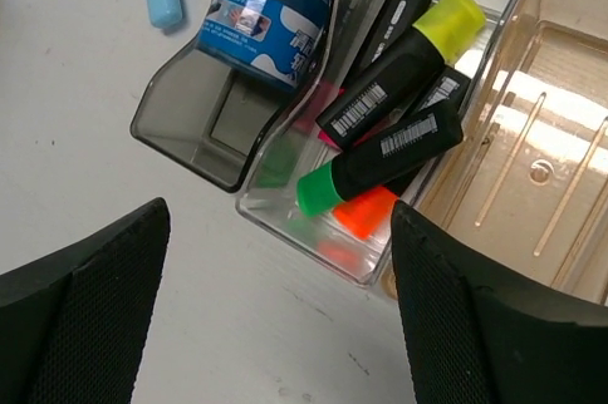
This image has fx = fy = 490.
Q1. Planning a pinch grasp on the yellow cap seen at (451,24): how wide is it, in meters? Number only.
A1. 0.032

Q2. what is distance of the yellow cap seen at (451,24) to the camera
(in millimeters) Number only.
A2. 259

